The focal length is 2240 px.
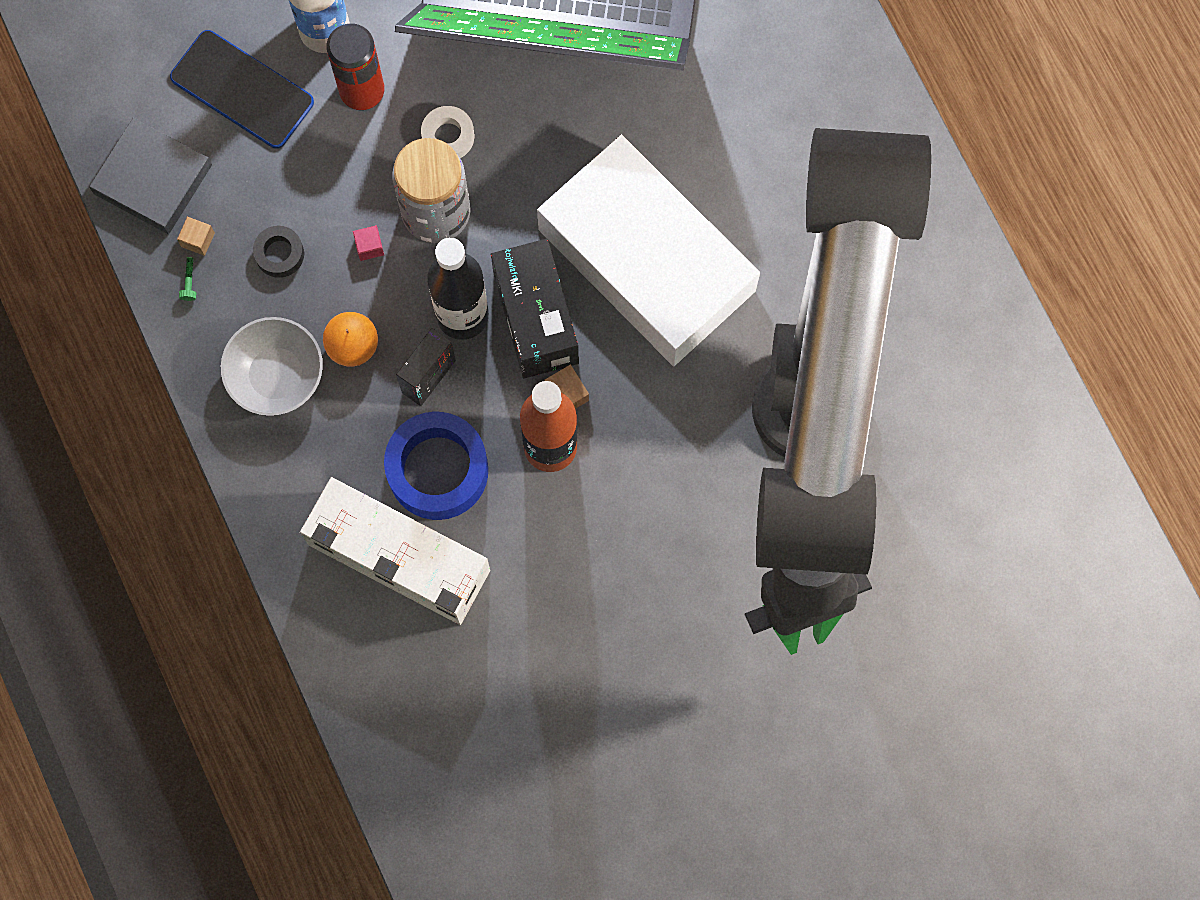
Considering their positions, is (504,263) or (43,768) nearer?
(43,768)

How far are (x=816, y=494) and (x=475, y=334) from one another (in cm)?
64.2

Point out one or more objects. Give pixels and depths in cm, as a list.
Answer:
- phone (242, 89): 260.0 cm
- block (368, 243): 253.8 cm

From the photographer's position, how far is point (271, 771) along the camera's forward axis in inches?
119.75

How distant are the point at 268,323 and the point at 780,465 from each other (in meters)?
0.60

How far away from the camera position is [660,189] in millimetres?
2506

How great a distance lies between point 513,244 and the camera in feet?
8.43

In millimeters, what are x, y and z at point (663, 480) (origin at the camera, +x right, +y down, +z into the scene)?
(71, 34, 2508)

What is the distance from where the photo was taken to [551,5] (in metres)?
2.62

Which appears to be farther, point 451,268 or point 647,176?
point 647,176

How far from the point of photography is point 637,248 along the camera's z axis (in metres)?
2.49

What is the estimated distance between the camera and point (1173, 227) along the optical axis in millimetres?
3219

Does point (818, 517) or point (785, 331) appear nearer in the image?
point (818, 517)

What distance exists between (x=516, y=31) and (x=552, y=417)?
46.7cm

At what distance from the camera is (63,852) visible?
9.897ft

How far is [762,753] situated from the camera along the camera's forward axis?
2.44 meters

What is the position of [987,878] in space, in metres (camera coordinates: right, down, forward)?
(0.416, 0.461, 2.412)

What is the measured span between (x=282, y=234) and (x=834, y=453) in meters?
0.82
